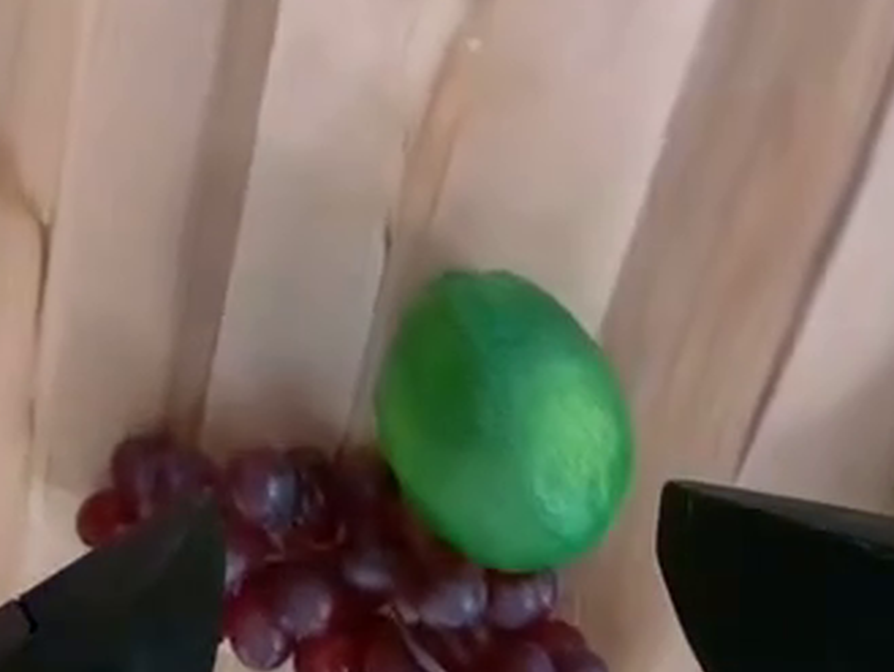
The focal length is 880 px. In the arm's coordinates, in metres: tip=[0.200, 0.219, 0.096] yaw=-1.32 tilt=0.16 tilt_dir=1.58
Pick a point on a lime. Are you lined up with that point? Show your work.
Lime: pixel (509, 417)
Where the gripper would land: (474, 366)
Error right in the picture ≈ 0.007 m
Error up in the picture ≈ -0.010 m
Picture right, in the arm's axes = (cos(yaw), sin(yaw)) = (cos(-1.32), sin(-1.32)) = (0.248, -0.969)
Picture up, in the arm's axes = (-sin(yaw), cos(yaw)) = (0.969, 0.248)
Move = error right × picture right + error up × picture up = 0.007 × (0.248, -0.969) + (-0.010) × (0.969, 0.248) = (-0.008, -0.009) m
Goal = tip + move = (0.200, 0.219) + (-0.008, -0.009) = (0.192, 0.210) m
Distance to move = √((-0.008)² + (-0.009)²) = 0.012 m
Lined up (within 0.02 m)? 0.012 < 0.02, so yes
